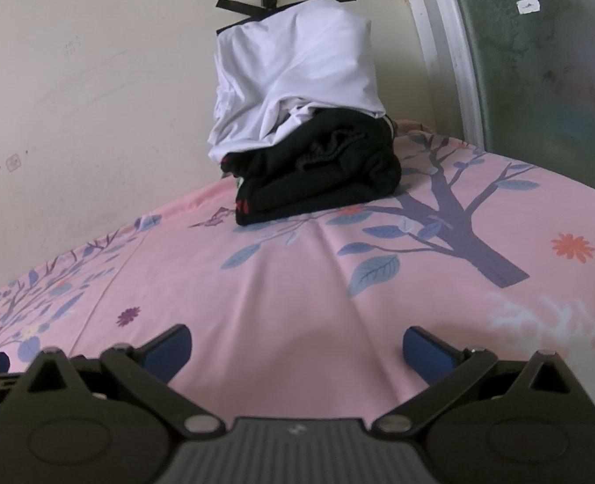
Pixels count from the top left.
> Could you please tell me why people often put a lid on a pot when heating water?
A lid keeps the heat in, so the water boils sooner.
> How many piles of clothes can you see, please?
There is one pile of clothes.
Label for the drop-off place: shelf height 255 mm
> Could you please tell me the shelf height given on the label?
The shelf height given is 255 mm.
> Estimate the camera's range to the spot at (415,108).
50.1 cm
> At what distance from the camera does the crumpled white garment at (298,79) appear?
24.7 cm
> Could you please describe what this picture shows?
A gripper faces a pile of folded clothes resting on pink fabric printed with trees, leaves and flowers, with a plain wall behind.
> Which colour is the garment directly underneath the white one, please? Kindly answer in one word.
Black
